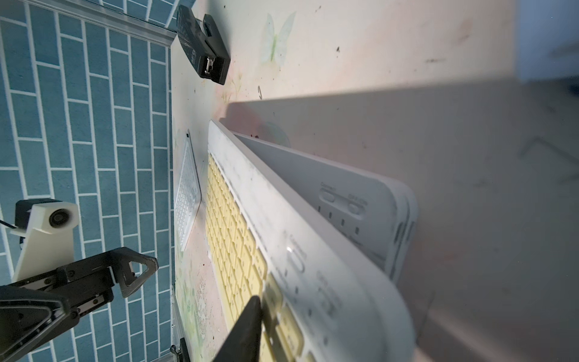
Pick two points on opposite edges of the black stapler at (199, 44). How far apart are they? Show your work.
Real span ≈ 4.5 cm
Opposite edges: (185, 51), (220, 36)
Apparent span = √((220 - 185)² + (51 - 36)²) = 38 px
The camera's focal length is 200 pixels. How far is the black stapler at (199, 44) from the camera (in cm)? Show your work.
Distance from the camera = focal length × real span / apparent span = 200 × 4.5 / 38 = 23.7 cm
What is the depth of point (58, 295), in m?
0.22
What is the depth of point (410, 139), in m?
0.08
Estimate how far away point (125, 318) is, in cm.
65.6
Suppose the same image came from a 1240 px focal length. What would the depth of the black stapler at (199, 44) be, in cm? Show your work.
Distance from the camera = focal length × real span / apparent span = 1240 × 4.5 / 38 = 146.8 cm
